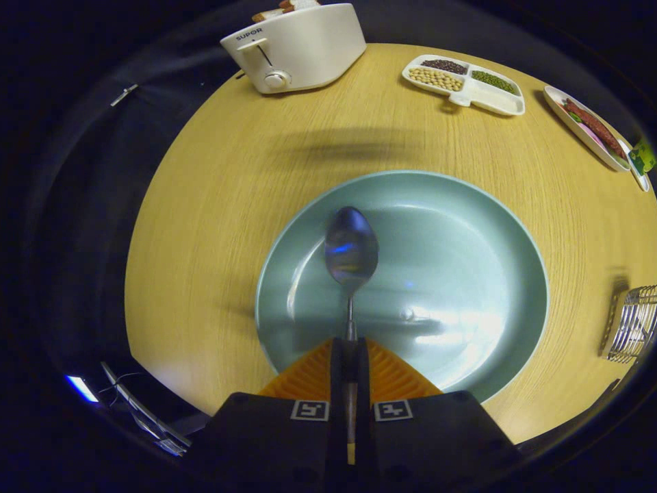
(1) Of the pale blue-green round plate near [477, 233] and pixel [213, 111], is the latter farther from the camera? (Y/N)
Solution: Y
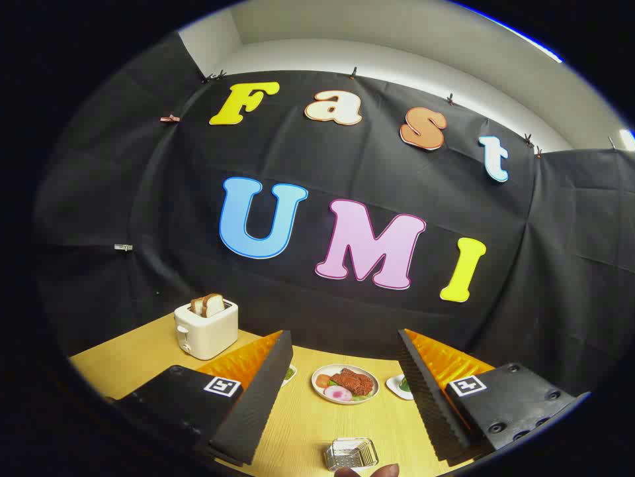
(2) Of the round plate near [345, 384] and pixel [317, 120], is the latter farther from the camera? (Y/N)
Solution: Y
